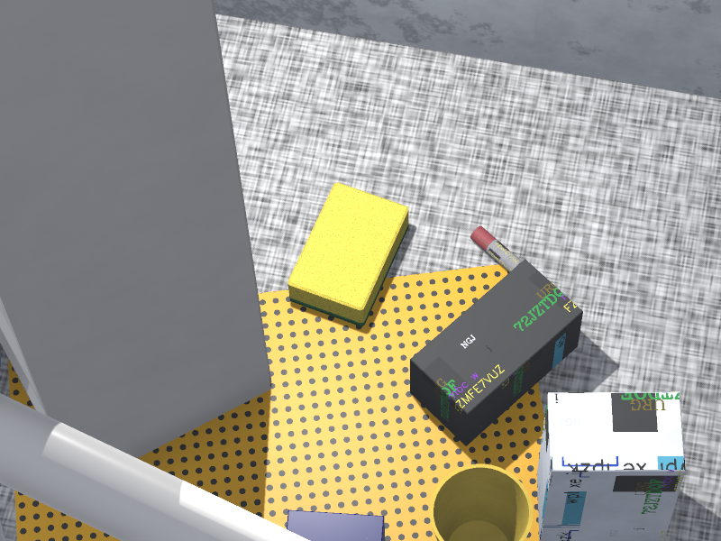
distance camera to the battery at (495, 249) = 1.80 m
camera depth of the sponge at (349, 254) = 1.78 m
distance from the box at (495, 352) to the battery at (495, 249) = 0.13 m
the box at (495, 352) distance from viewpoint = 1.70 m
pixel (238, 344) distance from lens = 1.66 m
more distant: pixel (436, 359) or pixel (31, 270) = Pixel (436, 359)
